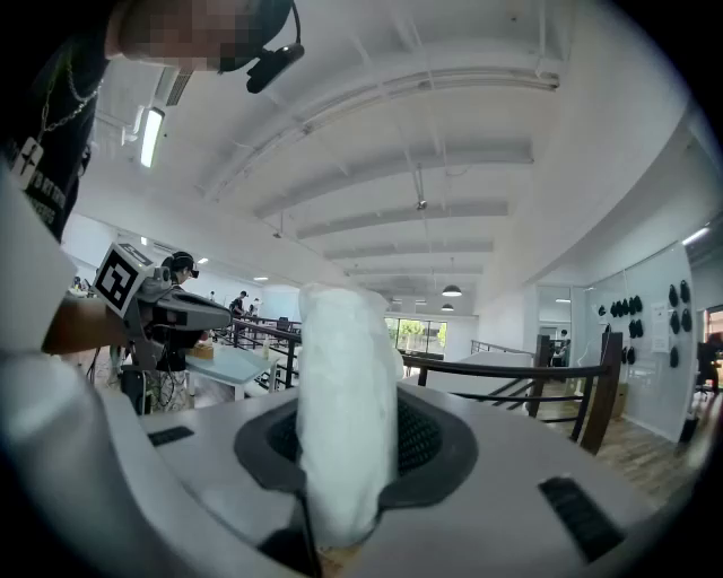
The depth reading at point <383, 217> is 3.83 m.
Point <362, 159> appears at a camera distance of 2.31 m.
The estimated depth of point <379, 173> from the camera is 2.39 m.
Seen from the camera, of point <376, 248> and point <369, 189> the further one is point <376, 248>.
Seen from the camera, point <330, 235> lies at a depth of 4.90 m.
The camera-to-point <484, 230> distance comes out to 3.62 m.
